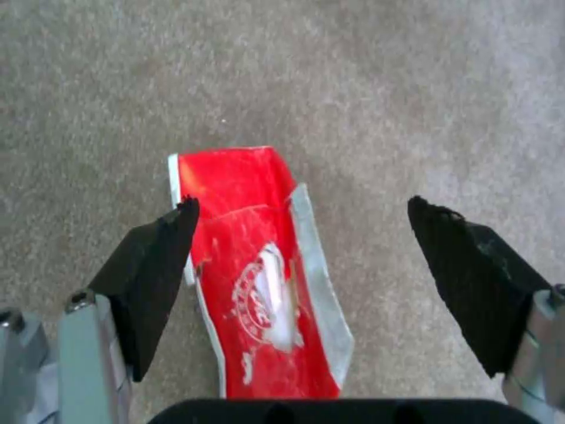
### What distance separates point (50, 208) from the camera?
17.2 centimetres

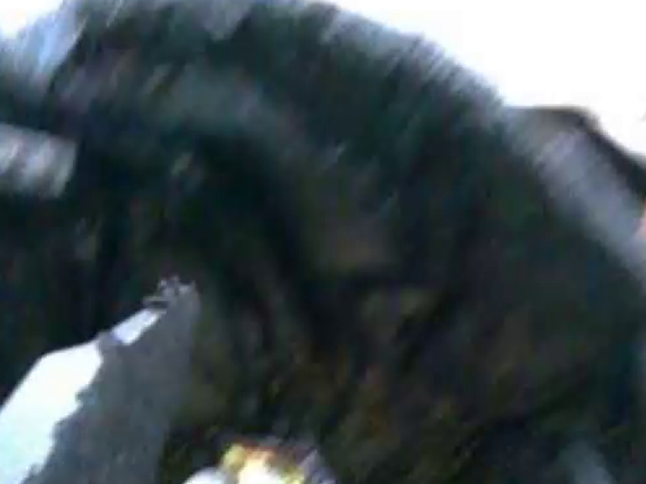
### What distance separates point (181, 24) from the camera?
23.9 centimetres

